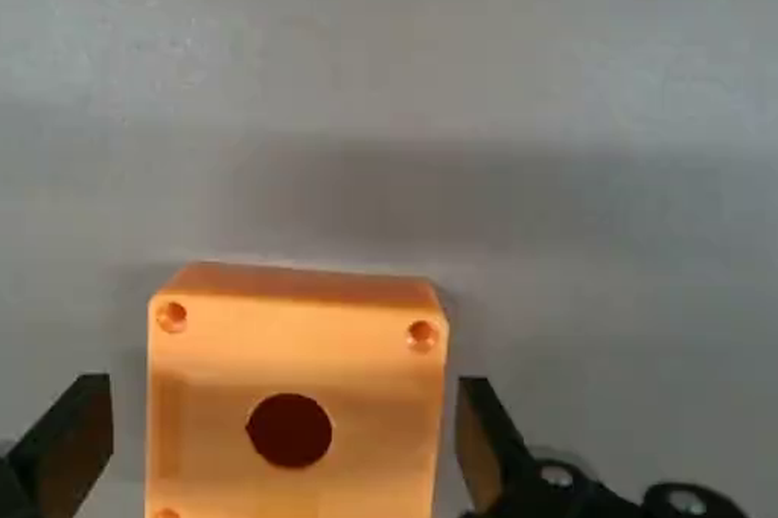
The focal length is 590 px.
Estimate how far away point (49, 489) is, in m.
0.11
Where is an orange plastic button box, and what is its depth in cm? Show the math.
Position in the image: (294, 399)
Edge pixels: (148, 400), (439, 419)
Size in the image = sqrt((439 - 148)^2 + (419 - 400)^2) = 292 px
Real size ≈ 7.5 cm
Depth = focal length * real size / size in the image = 590 * 7.5 / 292 = 15.2 cm
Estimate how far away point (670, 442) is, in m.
0.18
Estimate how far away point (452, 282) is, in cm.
17.9
